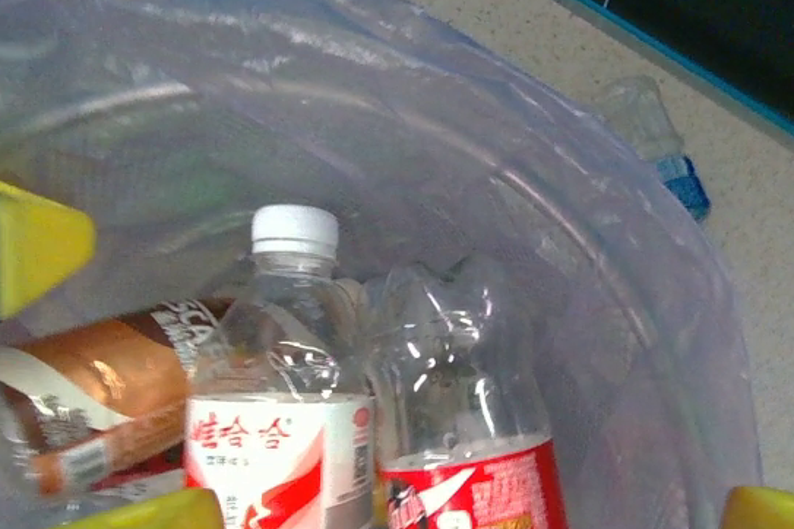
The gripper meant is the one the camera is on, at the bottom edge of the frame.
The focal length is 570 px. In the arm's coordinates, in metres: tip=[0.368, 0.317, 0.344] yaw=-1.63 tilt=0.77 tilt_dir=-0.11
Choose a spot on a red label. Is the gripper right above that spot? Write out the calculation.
Red label: at (481, 515)
Going straight down, the gripper lands at: (456, 505)
Error right in the picture ~ 0.007 m
Error up in the picture ~ -0.004 m
Picture right, in the arm's axes = (cos(yaw), sin(yaw)) = (cos(-1.63), sin(-1.63)) = (-0.059, -0.998)
Picture up, in the arm's axes = (-sin(yaw), cos(yaw)) = (0.998, -0.059)
Move = error right * picture right + error up * picture up = 0.007 * (-0.059, -0.998) + (-0.004) * (0.998, -0.059) = (-0.004, -0.007) m
Target = tip + move = (0.368, 0.317) + (-0.004, -0.007) = (0.364, 0.310) m
Distance to move = sqrt((-0.004)**2 + (-0.007)**2) = 0.008 m
Lined up (within 0.02 m)? 0.008 < 0.02, so yes
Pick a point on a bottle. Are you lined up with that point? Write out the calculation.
Bottle: at (280, 405)
Going straight down, the gripper lands at: (456, 505)
Error right in the picture ~ -0.058 m
Error up in the picture ~ 0.031 m
Picture right, in the arm's axes = (cos(yaw), sin(yaw)) = (cos(-1.63), sin(-1.63)) = (-0.059, -0.998)
Picture up, in the arm's axes = (-sin(yaw), cos(yaw)) = (0.998, -0.059)
Move = error right * picture right + error up * picture up = -0.058 * (-0.059, -0.998) + 0.031 * (0.998, -0.059) = (0.034, 0.056) m
Target = tip + move = (0.368, 0.317) + (0.034, 0.056) = (0.402, 0.373) m
Distance to move = sqrt(0.034**2 + 0.056**2) = 0.066 m
Lined up (within 0.02 m)? 0.066 >= 0.02, so no
